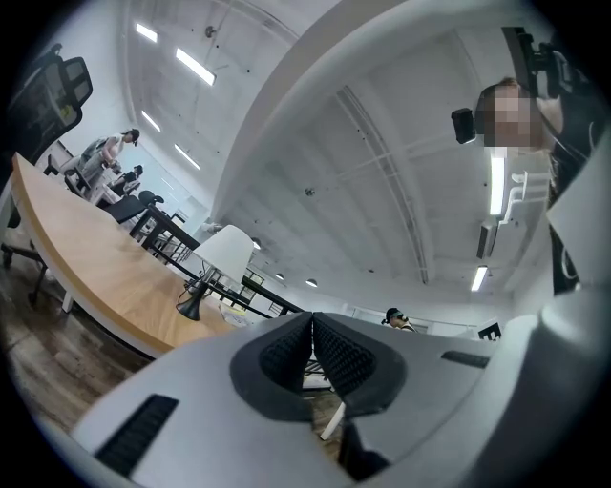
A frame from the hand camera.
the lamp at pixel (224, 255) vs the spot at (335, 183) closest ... lamp at pixel (224, 255)
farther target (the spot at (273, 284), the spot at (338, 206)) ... spot at (273, 284)
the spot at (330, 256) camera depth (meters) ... 5.74
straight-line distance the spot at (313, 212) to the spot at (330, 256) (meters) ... 2.34
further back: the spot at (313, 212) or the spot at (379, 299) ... spot at (379, 299)
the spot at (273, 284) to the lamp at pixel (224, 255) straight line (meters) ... 7.45
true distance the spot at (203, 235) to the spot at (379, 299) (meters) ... 8.20
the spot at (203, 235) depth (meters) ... 6.10
